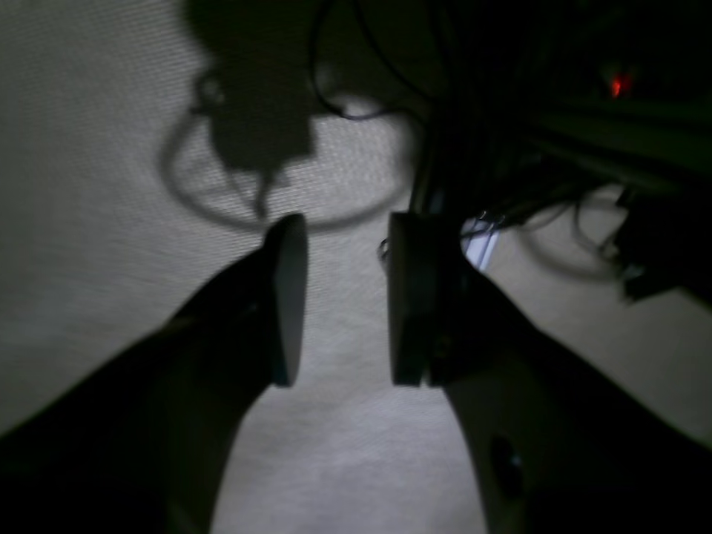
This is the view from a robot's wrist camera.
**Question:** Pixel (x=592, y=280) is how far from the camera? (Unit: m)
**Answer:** about 0.789 m

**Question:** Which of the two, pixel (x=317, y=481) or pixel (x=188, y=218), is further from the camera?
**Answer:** pixel (x=317, y=481)

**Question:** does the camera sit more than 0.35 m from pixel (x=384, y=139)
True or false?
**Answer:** true

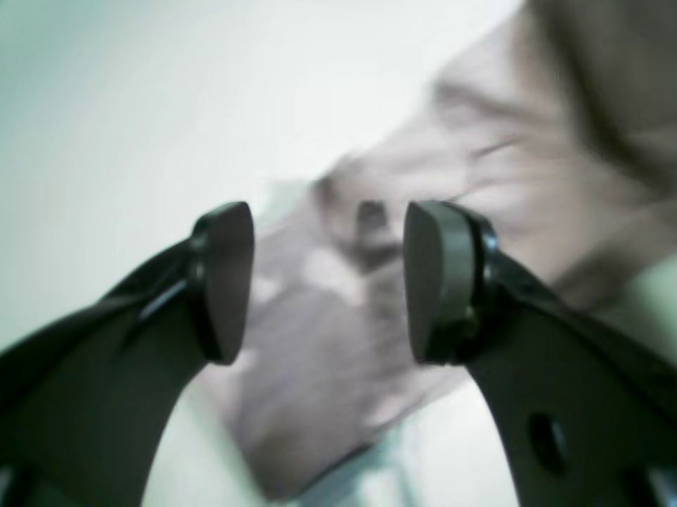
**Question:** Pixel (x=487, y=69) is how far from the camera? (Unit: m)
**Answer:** about 0.219 m

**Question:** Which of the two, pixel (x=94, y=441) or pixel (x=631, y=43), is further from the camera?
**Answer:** pixel (x=631, y=43)

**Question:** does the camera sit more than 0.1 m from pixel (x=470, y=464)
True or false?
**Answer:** true

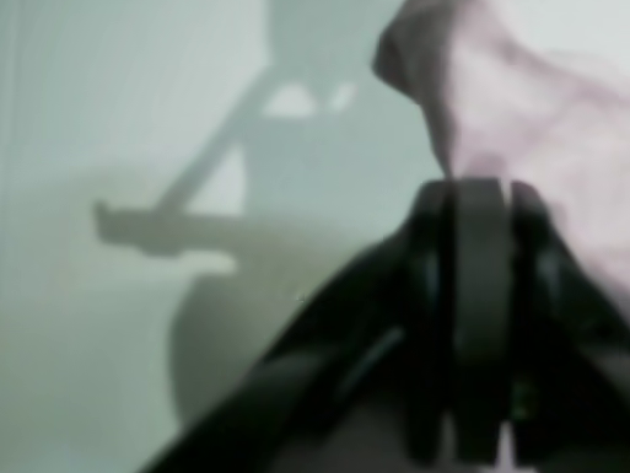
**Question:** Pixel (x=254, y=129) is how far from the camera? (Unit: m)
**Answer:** about 0.257 m

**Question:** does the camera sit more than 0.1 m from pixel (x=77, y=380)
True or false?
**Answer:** true

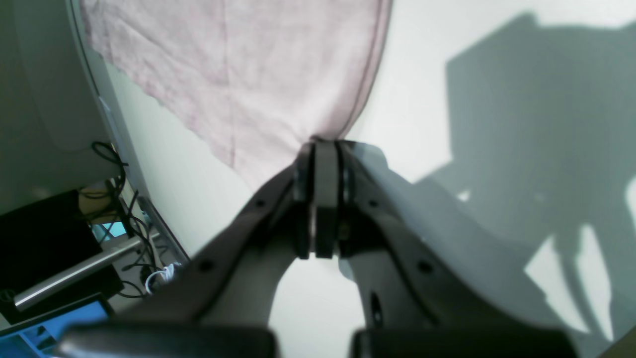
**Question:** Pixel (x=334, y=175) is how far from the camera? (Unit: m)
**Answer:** about 0.096 m

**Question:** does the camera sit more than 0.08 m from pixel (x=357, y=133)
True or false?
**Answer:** true

